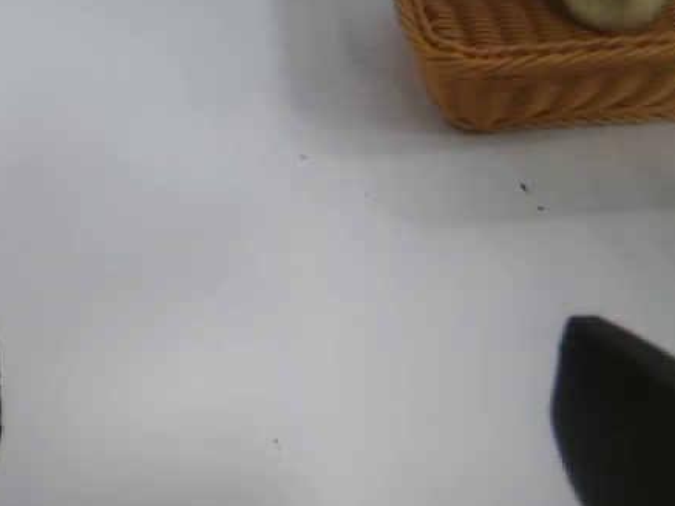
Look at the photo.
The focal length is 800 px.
> Could you estimate how far the spot at pixel 67,320 is from the camera (centimetres)? Return JSON.
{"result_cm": 38.4}
> How do the spot at pixel 422,278 and the spot at pixel 189,84 compare, which is closer to the camera? Return JSON.
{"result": "spot at pixel 422,278"}
> what depth is the spot at pixel 488,468 at
(in centimetres) Return JSON.
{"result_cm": 35.2}
> How far away does the spot at pixel 104,306 sit from the point where this was shot (centimetres)? Return JSON.
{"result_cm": 38.8}
> What's the depth of the spot at pixel 362,252 in this frame (centimetres)? Return JSON.
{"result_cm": 41.1}
